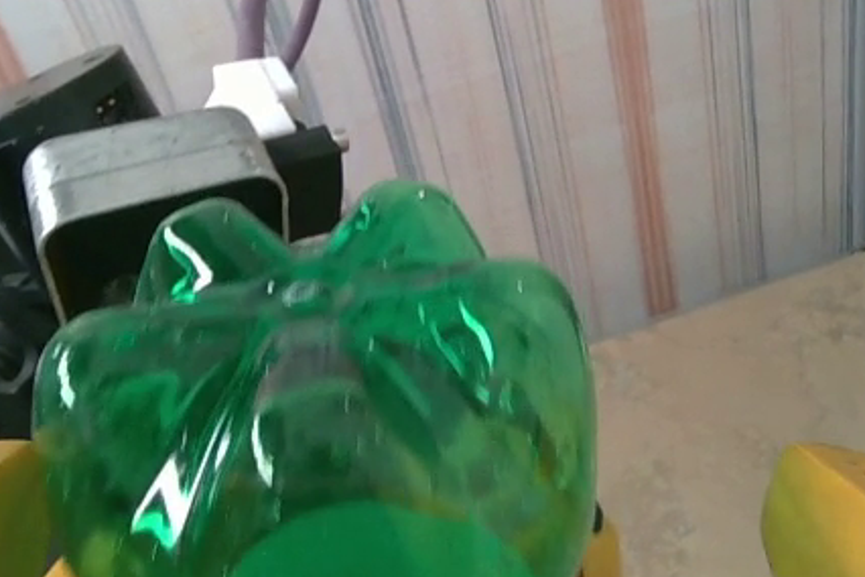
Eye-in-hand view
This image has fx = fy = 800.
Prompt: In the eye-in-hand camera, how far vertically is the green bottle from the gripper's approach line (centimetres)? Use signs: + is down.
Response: -1.0

